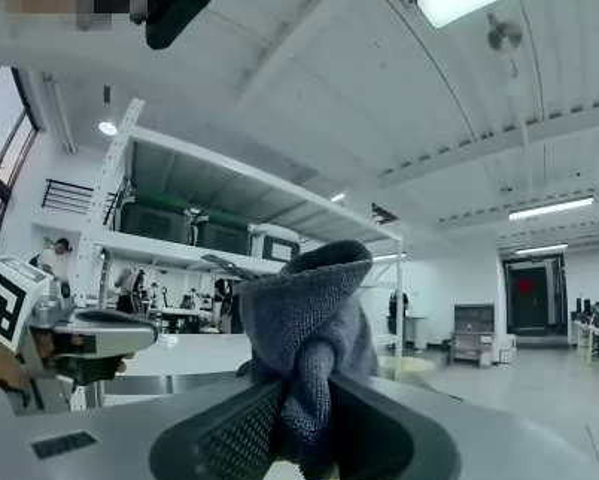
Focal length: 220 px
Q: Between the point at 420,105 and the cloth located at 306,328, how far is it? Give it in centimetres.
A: ~219.6 centimetres
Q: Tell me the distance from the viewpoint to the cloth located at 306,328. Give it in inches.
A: ~3.6 inches
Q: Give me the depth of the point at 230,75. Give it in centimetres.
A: ~152.2 centimetres
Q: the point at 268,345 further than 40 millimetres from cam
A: yes
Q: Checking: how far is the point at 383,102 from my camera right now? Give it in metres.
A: ~1.688 metres
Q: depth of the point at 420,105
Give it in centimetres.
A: ~163.0 centimetres
